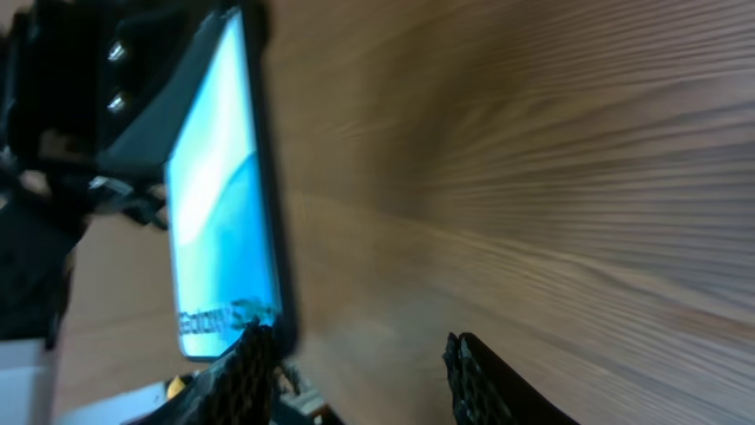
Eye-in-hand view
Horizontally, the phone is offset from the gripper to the left.
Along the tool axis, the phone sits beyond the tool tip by 1.0 in.
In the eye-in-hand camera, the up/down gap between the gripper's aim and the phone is 0.3 in up.
